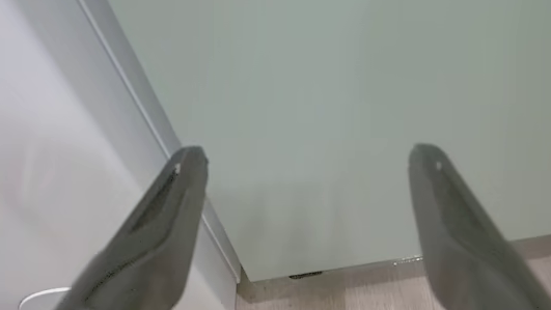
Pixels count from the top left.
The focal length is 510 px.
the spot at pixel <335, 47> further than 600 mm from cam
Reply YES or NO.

NO

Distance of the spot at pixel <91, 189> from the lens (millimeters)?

around 332 mm

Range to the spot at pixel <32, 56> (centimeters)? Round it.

around 25 cm

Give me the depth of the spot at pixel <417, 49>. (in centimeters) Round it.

around 27 cm

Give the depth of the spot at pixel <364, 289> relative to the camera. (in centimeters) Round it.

around 53 cm

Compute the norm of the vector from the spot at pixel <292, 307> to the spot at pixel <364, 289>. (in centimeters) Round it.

around 8 cm

